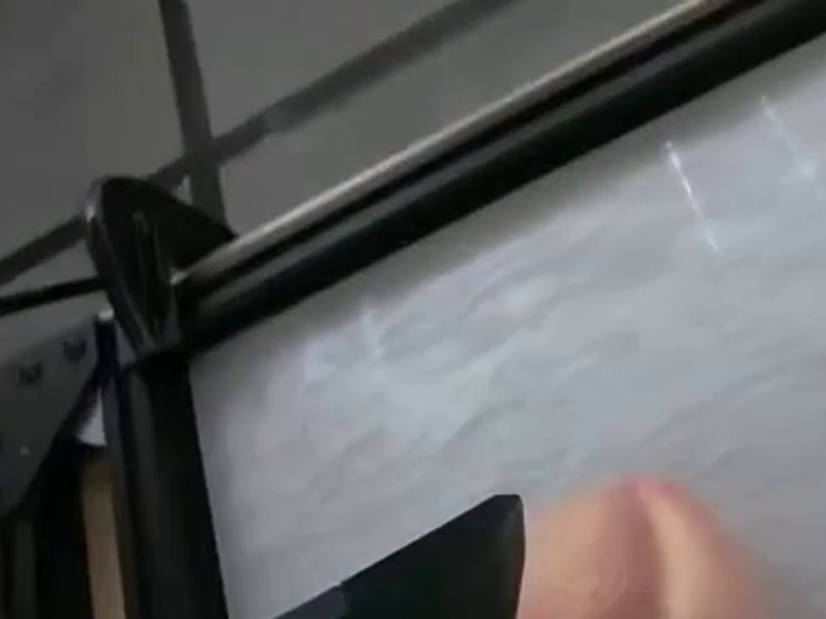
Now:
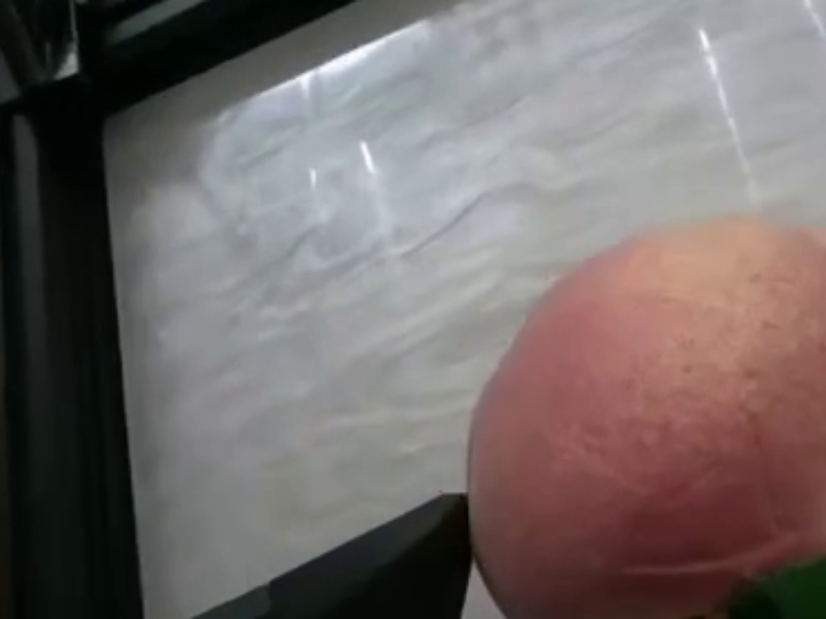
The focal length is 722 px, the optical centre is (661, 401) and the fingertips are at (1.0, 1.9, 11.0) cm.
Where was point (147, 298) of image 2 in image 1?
[235, 504]
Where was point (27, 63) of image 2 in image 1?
[140, 333]
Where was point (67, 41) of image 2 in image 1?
[169, 314]
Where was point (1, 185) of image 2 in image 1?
[121, 427]
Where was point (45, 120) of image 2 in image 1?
[151, 375]
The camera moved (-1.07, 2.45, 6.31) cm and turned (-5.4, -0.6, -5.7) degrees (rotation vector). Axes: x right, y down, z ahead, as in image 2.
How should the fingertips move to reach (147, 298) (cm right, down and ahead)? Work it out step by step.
Same point in image 1: (235, 504)
Lens distortion: small
Without the rotation = (235, 504) rotated by (5.4, 0.6, 5.7) degrees = (243, 393)
Parallax in x = 243 - 147 = 96 px
Pixels from centre = 243 - 661 = -418 px
Depth = (focal length × move right - pixels from centre × move ahead) / parallax = (722 × (-1.07) - (-418) × 6.31) / 96 = (-772.54 - (-2637.58)) / 96 = 1865.04 / 96 = 19.4 cm
Right of the camera ≈ -14.0 cm
Down from the camera ≈ -2.8 cm
Offset = (right, down, depth) - fingertips = (-14.0, -2.8, 19.4) - (1.0, 1.9, 11.0) = (-15.0, -4.7, 8.4) cm
Is that point where the fingertips would close? no
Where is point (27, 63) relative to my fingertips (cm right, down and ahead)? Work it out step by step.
Same point in image 1: (140, 333)
Lens distortion: small
Without the rotation = (140, 333) rotated by (5.4, 0.6, 5.7) degrees = (156, 213)
Parallax in y = 213 - 63 = 150 px
Pixels from centre = 213 - 401 = -188 px
Depth = (focal length × move down - pixels from centre × move ahead) / parallax = (722 × 2.45 - (-188) × 6.31) / 150 = (1768.9 - (-1186.28)) / 150 = 2955.18 / 150 = 19.7 cm
Right of the camera ≈ -17.5 cm
Down from the camera ≈ -9.4 cm
Offset = (right, down, depth) - fingertips = (-17.5, -9.4, 19.7) - (1.0, 1.9, 11.0) = (-18.5, -11.3, 8.7) cm
Is that point where the fingertips would close? no
